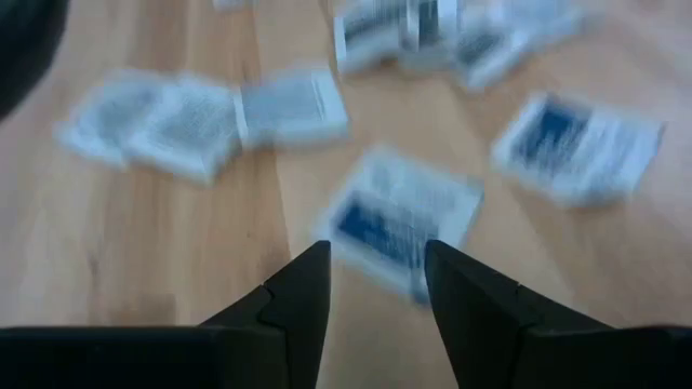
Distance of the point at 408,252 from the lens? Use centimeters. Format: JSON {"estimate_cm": 12.6}
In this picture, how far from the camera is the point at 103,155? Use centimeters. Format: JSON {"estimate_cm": 17.3}
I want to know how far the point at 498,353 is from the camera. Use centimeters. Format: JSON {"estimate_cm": 6.5}
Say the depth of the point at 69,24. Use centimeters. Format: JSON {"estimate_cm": 25.4}
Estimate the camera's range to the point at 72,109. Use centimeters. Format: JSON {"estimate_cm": 19.8}
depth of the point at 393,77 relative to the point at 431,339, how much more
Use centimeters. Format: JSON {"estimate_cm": 6.9}
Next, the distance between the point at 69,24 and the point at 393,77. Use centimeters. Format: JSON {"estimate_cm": 24.8}
